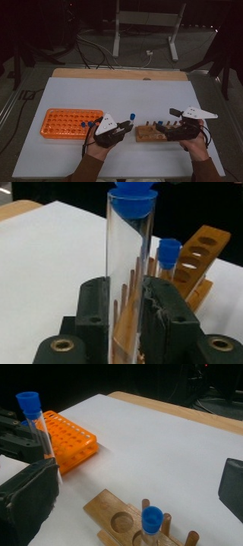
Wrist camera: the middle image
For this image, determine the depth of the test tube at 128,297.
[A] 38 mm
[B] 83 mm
B
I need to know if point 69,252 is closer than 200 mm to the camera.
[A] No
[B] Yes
A
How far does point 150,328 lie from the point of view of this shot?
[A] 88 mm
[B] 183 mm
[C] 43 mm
A
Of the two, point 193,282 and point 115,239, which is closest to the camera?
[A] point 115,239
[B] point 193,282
A
